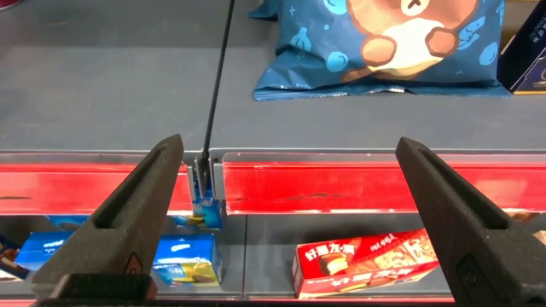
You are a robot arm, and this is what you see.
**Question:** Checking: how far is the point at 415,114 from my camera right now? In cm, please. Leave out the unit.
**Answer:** 21.8

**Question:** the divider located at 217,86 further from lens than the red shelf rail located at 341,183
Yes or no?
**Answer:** yes

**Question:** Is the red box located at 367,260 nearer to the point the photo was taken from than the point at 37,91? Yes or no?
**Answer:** no

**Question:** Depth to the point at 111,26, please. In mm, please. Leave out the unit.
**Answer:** 309

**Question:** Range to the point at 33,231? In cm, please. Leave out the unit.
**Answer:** 51.2

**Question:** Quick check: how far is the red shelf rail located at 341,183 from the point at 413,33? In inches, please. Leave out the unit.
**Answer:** 4.5

